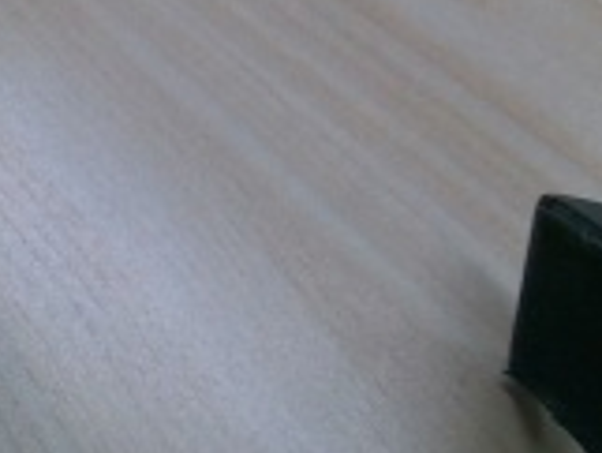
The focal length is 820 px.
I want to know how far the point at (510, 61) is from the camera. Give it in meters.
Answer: 0.18
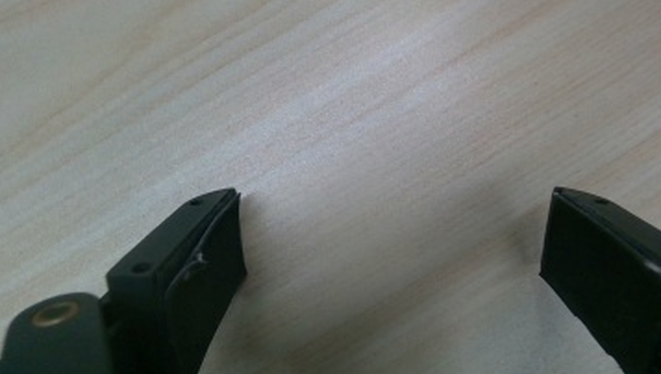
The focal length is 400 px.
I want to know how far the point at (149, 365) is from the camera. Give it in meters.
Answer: 0.06
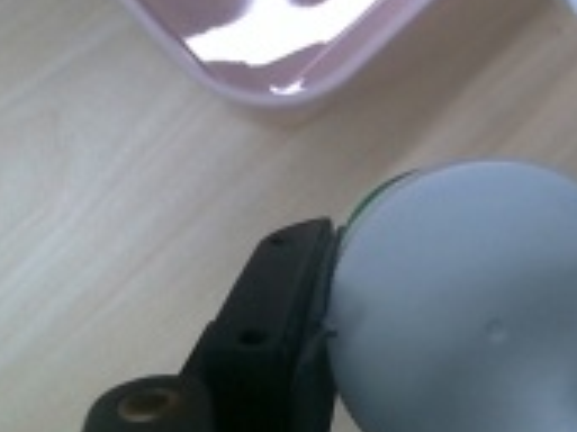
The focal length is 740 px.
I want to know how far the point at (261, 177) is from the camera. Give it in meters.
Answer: 0.29
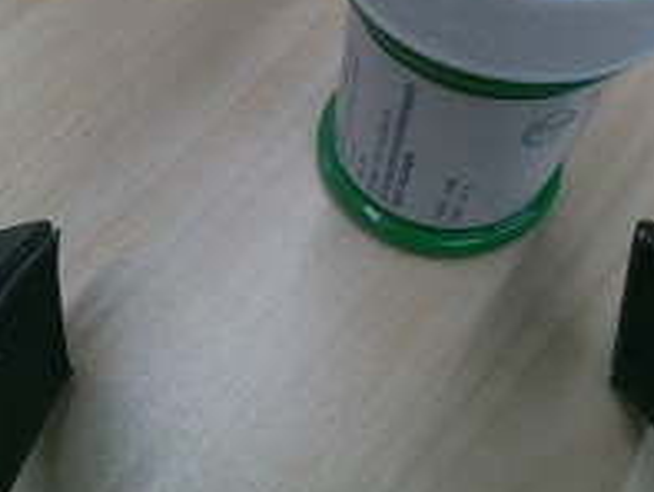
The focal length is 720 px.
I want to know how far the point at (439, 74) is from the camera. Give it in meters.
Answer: 0.08
